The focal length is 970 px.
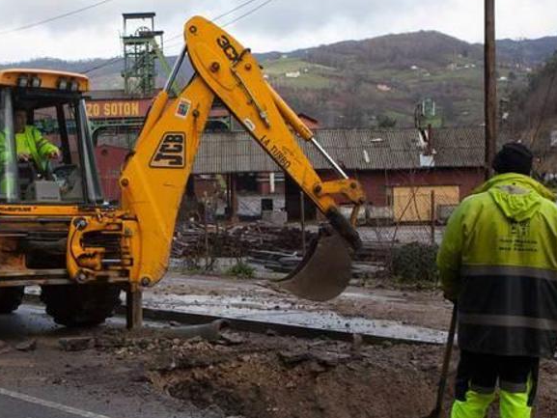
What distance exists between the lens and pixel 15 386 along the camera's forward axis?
25.7ft

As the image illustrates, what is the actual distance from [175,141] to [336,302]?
4623 mm

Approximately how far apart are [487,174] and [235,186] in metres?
32.5

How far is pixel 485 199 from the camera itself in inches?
192

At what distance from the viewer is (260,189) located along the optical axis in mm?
54305

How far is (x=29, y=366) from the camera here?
28.7 feet

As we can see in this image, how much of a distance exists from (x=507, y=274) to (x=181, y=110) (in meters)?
5.69

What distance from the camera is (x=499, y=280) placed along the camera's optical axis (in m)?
4.80

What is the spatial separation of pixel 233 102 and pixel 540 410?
4.19 meters

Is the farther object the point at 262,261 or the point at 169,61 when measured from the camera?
the point at 169,61

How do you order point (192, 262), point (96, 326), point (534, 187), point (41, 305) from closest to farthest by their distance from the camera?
point (534, 187) < point (96, 326) < point (41, 305) < point (192, 262)

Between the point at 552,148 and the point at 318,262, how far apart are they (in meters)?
13.1

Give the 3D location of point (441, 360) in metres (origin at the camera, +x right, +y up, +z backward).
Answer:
(1.38, -1.30, -8.60)

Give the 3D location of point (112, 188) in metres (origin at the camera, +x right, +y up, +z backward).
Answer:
(-6.22, 0.76, -36.01)

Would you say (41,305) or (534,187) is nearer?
(534,187)

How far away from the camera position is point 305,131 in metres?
9.43

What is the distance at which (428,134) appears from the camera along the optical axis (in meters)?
42.6

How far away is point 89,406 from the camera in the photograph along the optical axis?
713cm

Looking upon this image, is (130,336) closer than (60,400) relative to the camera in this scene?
No

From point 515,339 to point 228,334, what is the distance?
5912 millimetres

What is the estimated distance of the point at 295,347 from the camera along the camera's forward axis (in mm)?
9560

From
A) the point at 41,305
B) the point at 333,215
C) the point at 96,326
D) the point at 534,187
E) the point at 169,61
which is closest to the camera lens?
the point at 534,187

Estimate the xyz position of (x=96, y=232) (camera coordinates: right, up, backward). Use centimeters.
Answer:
(-187, -24, -985)
